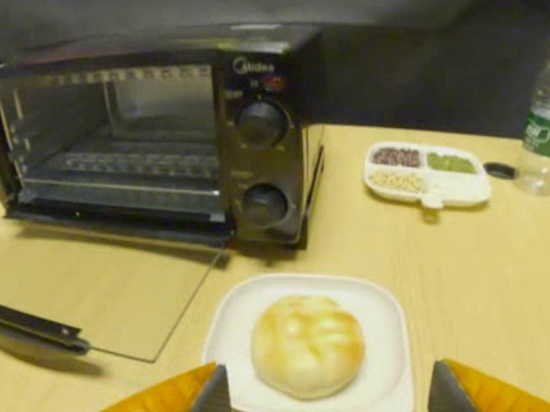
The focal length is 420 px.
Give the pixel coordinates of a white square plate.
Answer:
[381,394]

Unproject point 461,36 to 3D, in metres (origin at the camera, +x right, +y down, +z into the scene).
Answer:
(0.328, -0.353, 0.627)

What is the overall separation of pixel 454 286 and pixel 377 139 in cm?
35.6

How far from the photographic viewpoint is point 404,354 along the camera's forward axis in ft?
0.88

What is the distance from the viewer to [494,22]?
23.64 inches

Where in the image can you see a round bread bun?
(306, 345)

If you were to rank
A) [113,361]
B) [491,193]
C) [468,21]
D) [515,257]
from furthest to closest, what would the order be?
[468,21] > [491,193] > [515,257] > [113,361]

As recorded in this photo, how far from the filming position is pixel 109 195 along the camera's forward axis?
1.343 feet

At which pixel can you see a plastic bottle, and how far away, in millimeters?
(549, 118), 406 millimeters

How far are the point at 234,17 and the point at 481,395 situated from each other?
74.9 centimetres

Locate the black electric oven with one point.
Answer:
[162,131]

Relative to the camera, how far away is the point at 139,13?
69.1cm

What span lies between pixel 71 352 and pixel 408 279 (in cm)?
29.0

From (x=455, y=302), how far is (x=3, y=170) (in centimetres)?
48.7

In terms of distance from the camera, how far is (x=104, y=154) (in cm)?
46.9

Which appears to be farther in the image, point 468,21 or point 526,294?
point 468,21

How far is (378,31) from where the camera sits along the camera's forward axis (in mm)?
653

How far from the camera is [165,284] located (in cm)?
35.6

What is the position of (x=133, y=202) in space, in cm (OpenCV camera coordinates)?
(-14.7, -0.5, 40.7)

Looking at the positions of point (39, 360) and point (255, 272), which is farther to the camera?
point (255, 272)

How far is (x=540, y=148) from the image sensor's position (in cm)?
43.2
